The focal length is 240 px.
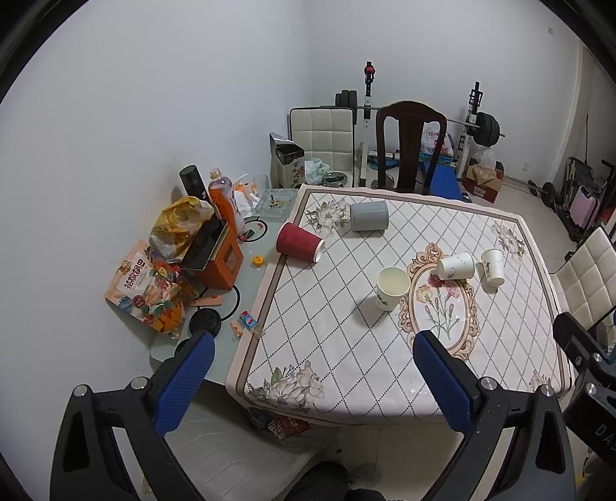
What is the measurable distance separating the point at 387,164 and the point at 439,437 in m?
2.288

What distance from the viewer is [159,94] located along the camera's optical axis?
0.456 metres

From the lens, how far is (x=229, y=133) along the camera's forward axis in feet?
2.739

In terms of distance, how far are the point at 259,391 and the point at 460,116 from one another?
2.784 m

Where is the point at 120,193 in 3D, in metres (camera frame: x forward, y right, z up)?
(0.421, -0.425, 0.134)

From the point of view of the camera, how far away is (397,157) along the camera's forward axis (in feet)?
7.406

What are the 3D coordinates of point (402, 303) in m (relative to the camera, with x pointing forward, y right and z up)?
(0.543, 0.227, -0.126)

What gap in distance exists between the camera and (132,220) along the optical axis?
467mm

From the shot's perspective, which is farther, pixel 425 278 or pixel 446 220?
pixel 446 220

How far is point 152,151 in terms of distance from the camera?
0.493 meters

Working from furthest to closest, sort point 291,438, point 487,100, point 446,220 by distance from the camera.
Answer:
1. point 487,100
2. point 446,220
3. point 291,438

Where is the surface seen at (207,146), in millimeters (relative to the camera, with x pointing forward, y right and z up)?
(714, -337, 351)

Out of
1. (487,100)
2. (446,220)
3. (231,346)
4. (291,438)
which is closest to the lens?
(231,346)

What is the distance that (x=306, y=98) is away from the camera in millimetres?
1756

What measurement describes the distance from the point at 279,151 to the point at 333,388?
1132 mm

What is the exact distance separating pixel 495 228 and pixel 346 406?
0.762 metres

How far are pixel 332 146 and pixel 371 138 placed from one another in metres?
1.146

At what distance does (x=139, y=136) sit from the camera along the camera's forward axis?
17.21 inches

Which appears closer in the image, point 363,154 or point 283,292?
point 283,292

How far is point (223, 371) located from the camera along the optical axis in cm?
47.1

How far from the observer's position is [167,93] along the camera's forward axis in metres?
0.481

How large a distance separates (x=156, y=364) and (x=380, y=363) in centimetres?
57.2

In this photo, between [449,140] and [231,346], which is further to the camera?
[449,140]
